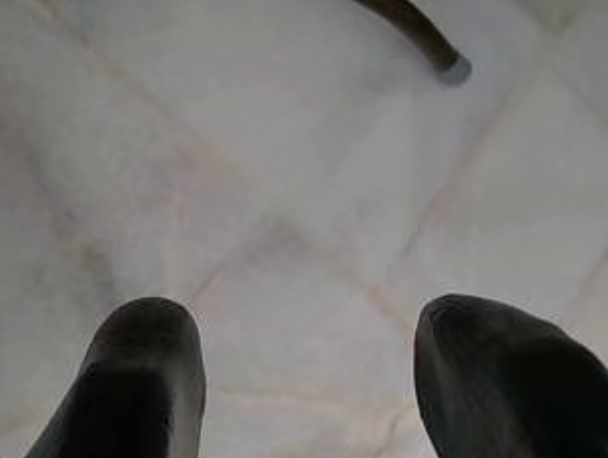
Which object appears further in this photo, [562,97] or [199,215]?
[562,97]

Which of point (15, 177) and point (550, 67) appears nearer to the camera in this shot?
point (15, 177)

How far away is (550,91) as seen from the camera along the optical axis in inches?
30.25

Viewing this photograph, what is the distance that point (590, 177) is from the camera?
2.487 feet

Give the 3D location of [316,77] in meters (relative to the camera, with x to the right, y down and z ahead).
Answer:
(0.008, -0.131, 0.719)

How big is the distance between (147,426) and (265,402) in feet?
1.999

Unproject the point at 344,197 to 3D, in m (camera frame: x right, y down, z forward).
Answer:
(0.032, -0.025, 0.705)

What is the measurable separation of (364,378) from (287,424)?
0.075 m

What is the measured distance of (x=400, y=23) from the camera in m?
0.658

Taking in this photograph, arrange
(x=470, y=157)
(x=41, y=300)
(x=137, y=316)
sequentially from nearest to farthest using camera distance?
(x=137, y=316)
(x=41, y=300)
(x=470, y=157)

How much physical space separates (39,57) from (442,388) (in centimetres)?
65.0

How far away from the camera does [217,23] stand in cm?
71.0

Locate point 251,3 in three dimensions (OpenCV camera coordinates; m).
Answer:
(-0.048, -0.197, 0.719)

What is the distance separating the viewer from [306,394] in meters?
0.669

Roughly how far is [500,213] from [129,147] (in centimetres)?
32.9

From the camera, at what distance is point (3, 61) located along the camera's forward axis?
2.192ft

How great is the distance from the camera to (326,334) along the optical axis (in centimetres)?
68.2

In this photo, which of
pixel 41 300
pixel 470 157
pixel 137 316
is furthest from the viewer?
pixel 470 157

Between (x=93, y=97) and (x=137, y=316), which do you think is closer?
(x=137, y=316)

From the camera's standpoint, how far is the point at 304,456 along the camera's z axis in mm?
660

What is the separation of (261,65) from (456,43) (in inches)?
7.13

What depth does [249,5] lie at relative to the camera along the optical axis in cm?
71.9

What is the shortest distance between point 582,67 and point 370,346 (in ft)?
1.097
